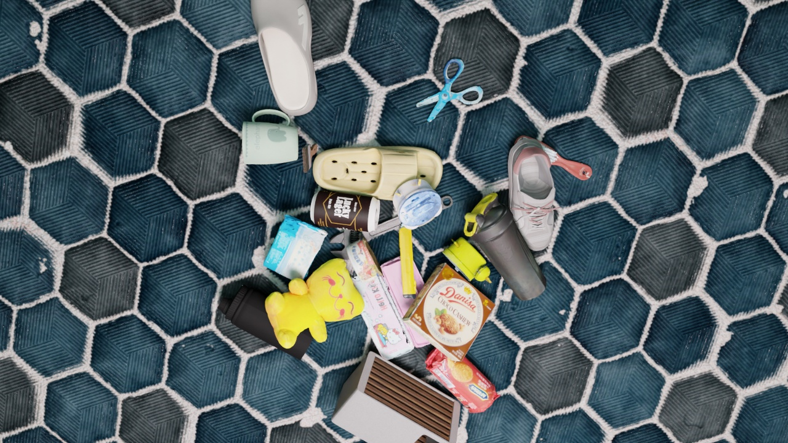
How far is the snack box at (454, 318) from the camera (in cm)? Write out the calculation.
Edge pixels: (421, 290), (476, 336)
Real span across the view ≈ 14.8 cm
Span in pixels = √((476 − 421)² + (336 − 290)²) = 72 px
Focal length ≈ 560 px
Distance from the camera = focal length × real span / span in pixels = 560 × 14.8 / 72 = 115.1 cm
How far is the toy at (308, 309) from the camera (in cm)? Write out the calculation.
Edge pixels: (273, 331), (356, 287)
Real span across the view ≈ 18.6 cm
Span in pixels = √((356 − 273)² + (331 − 287)²) = 94 px
Distance from the camera = focal length × real span / span in pixels = 560 × 18.6 / 94 = 110.8 cm
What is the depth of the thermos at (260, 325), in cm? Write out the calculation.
Edge pixels: (222, 298), (306, 350)
Real span across the view ≈ 20.5 cm
Span in pixels = √((306 − 222)² + (350 − 298)²) = 99 px
Distance from the camera = focal length × real span / span in pixels = 560 × 20.5 / 99 = 116.0 cm
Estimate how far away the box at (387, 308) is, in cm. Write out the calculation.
Edge pixels: (358, 244), (398, 357)
Real span across the view ≈ 25.3 cm
Span in pixels = √((398 − 358)² + (357 − 244)²) = 120 px
Distance from the camera = focal length × real span / span in pixels = 560 × 25.3 / 120 = 118.1 cm
